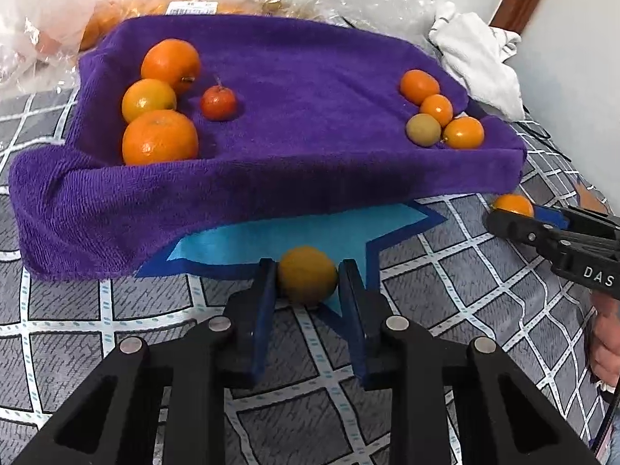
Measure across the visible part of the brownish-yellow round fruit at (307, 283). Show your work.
Real size ≈ 2.4 cm
Edge pixels: (307, 246), (307, 304)
Size in pixels = 304 − 246 = 58 px
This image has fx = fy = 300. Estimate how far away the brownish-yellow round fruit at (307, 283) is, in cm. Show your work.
Distance from the camera = focal length × real size ÷ size in pixels = 300 × 2.4 ÷ 58 = 12.4 cm
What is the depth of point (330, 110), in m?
0.224
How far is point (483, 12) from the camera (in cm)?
48.7
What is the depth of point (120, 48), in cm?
16.8
